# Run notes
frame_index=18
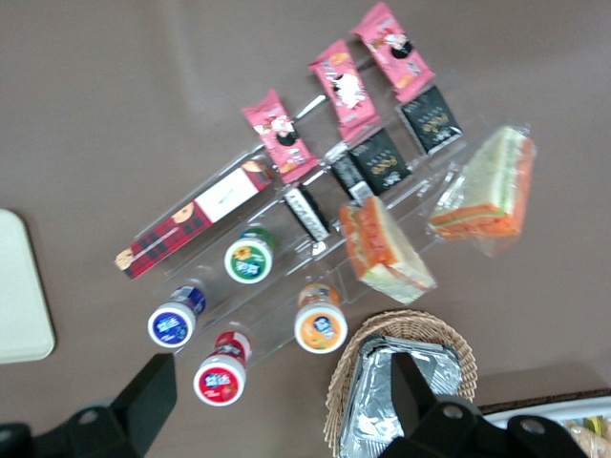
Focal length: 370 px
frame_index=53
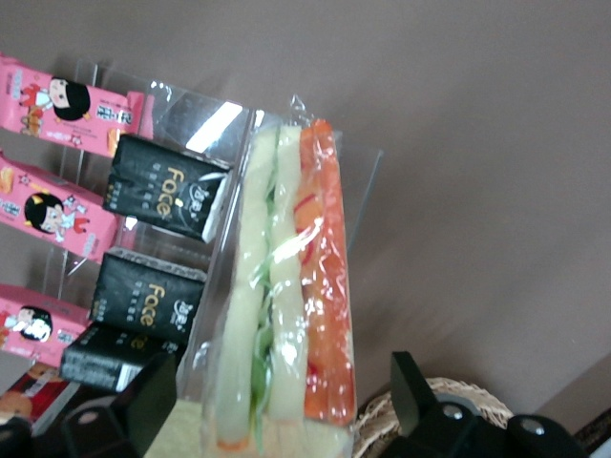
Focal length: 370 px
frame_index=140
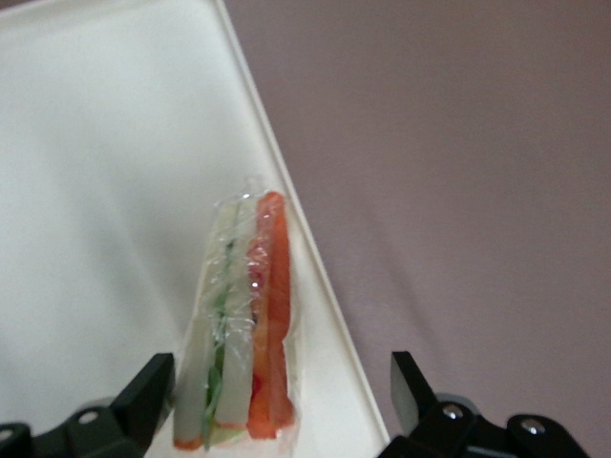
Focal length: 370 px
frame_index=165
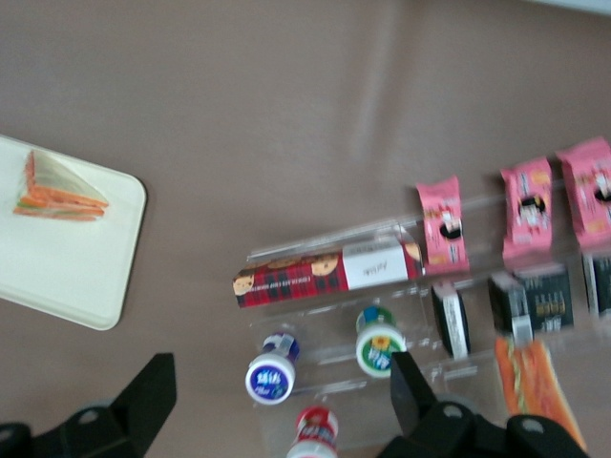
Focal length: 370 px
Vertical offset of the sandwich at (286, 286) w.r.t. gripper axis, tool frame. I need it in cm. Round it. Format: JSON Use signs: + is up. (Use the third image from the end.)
{"up_cm": 3}
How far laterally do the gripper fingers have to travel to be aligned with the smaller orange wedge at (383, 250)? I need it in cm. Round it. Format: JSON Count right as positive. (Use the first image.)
{"right_cm": 8}
